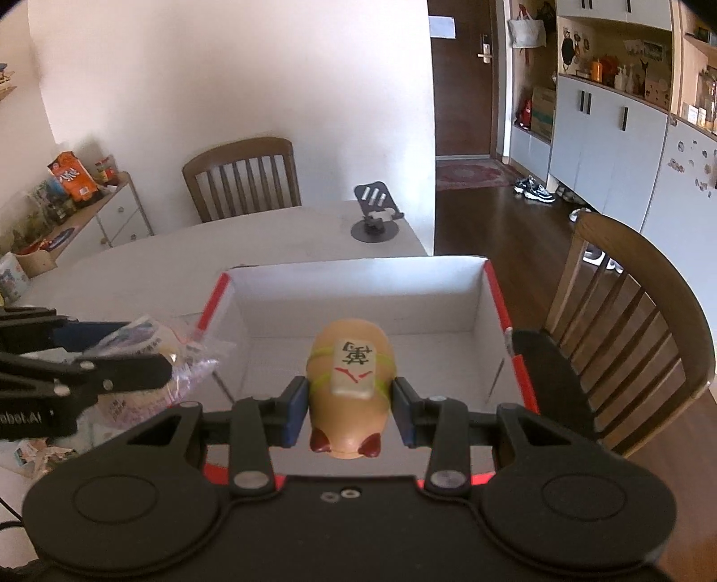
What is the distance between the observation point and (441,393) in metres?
0.328

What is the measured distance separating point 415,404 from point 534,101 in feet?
9.138

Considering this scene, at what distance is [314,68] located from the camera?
970mm

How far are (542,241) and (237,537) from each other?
2.129 metres

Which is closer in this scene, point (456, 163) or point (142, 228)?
point (142, 228)

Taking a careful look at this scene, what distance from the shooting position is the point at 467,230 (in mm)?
1909

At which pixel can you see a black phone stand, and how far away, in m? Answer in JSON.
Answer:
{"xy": [376, 214], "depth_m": 0.515}

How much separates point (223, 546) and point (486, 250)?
1.911 metres

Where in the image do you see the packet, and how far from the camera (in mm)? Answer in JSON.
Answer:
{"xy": [148, 347], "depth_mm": 149}

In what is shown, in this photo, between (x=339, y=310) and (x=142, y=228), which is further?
(x=142, y=228)

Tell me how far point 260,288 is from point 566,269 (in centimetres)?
65.4

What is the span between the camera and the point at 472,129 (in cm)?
257.5

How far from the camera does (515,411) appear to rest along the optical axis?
0.273ft

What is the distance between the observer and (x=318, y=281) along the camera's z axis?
347mm

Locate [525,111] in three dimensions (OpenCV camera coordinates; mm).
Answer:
(1393, -1564, 2075)

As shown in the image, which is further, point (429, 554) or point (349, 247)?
point (349, 247)

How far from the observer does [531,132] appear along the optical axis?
2.107m

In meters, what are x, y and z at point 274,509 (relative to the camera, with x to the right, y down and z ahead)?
(-0.013, 0.035, 0.048)

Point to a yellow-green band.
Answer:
(381, 387)

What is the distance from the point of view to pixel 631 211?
1.315m
